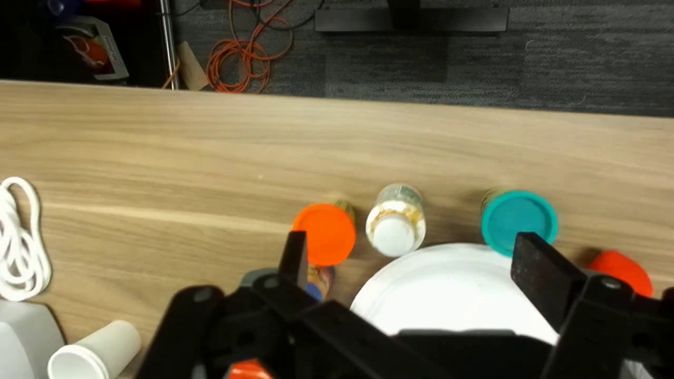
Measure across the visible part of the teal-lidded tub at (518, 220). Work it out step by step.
True span ≈ 5.1 cm
Edges: (482, 233), (553, 208)
Span in pixels = √((553 − 482)² + (233 − 208)²) = 75 px
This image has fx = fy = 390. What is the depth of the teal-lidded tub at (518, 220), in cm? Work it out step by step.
Distance = focal length × true span / span in pixels = 390 × 5.1 / 75 = 26.5 cm
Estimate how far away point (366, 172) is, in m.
0.344
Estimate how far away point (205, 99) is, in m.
0.359
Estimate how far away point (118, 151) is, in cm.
38.7
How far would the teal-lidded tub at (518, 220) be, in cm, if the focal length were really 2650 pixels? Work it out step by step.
Distance = focal length × true span / span in pixels = 2650 × 5.1 / 75 = 180.2 cm
